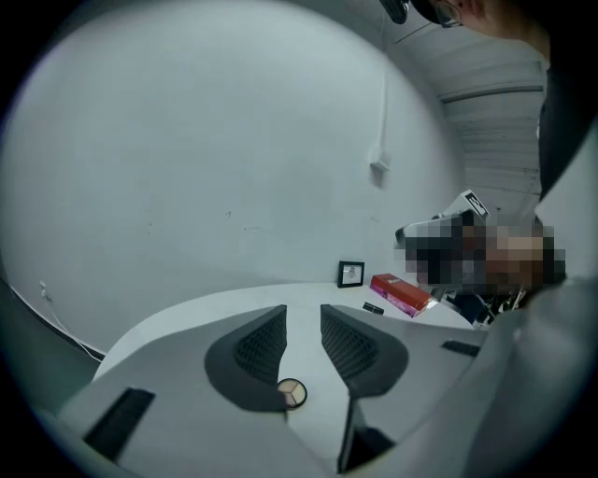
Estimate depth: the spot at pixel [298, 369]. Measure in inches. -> 8.0 in
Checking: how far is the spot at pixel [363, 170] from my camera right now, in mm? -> 524 mm
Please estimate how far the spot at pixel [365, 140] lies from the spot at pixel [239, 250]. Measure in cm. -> 65.5 cm
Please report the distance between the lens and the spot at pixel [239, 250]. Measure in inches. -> 16.7 in
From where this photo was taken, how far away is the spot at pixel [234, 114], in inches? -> 12.4 in
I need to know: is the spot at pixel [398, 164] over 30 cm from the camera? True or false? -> true
